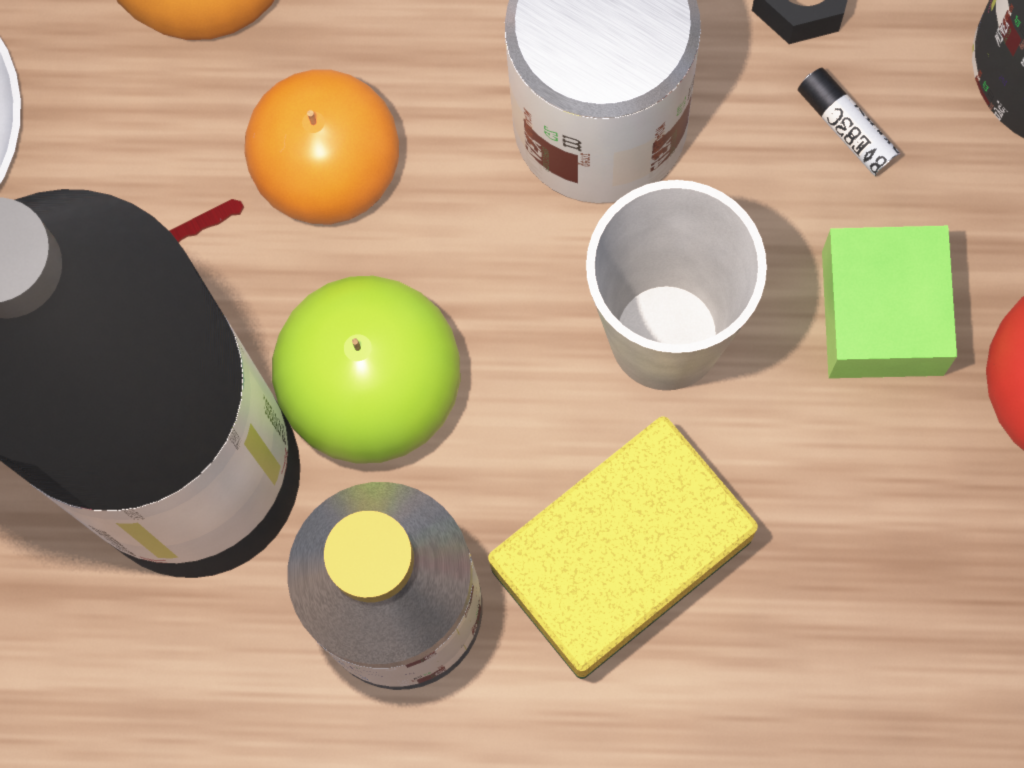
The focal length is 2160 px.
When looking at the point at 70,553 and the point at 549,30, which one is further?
the point at 70,553

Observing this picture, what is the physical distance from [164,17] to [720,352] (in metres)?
0.268

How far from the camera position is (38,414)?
2.086ft

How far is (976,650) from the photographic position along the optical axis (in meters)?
0.862

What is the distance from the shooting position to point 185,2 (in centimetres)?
87.7

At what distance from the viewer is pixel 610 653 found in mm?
849

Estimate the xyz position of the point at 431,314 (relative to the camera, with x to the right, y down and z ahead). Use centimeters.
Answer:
(-3.2, -2.7, 84.7)

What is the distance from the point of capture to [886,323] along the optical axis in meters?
0.862

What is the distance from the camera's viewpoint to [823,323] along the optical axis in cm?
89.6

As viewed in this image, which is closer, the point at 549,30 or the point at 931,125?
the point at 549,30

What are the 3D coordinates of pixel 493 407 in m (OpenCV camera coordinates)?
(-0.008, 0.010, 0.892)

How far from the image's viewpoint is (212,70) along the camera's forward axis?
3.054 feet

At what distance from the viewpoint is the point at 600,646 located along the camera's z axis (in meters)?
0.834

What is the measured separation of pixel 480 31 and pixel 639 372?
0.576 feet

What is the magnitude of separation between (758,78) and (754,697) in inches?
10.34

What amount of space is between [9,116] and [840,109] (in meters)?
0.347
